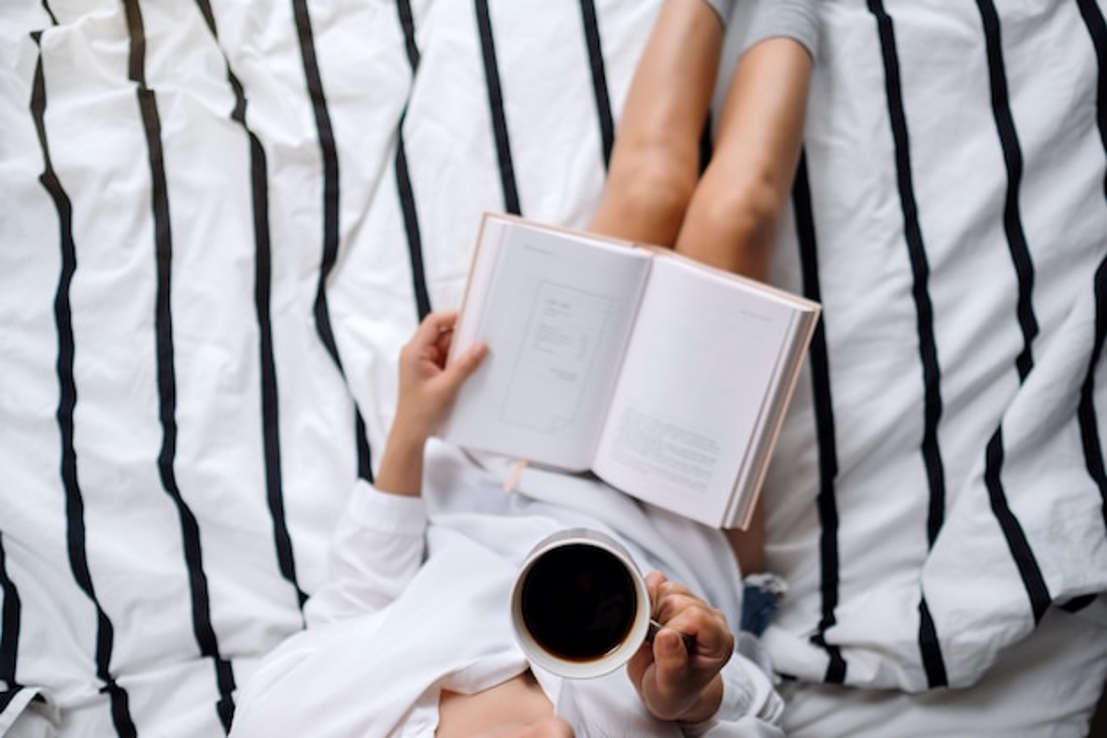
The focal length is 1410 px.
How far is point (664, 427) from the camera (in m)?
1.127
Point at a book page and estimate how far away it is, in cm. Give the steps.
Position in the image: (692, 390)
Edges: (660, 503), (727, 280)
Size in pixels = √((727 - 660)² + (503 - 280)²) = 233 px
Real size ≈ 18.5 cm
Depth = focal length × real size / size in pixels = 1410 × 18.5 / 233 = 112.0 cm
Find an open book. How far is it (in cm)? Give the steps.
Position in the image: (628, 367)
Edges: (462, 307), (780, 420)
Size in pixels = √((780 - 462)² + (420 - 307)²) = 337 px
Real size ≈ 27.1 cm
Depth = focal length × real size / size in pixels = 1410 × 27.1 / 337 = 113.4 cm
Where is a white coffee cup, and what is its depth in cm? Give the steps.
Position in the image: (580, 604)
Edges: (572, 530), (587, 676)
Size in pixels = √((587 - 572)² + (676 - 530)²) = 147 px
Real size ≈ 9.7 cm
Depth = focal length × real size / size in pixels = 1410 × 9.7 / 147 = 93.0 cm
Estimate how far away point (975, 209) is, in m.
1.194
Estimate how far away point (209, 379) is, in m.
1.219
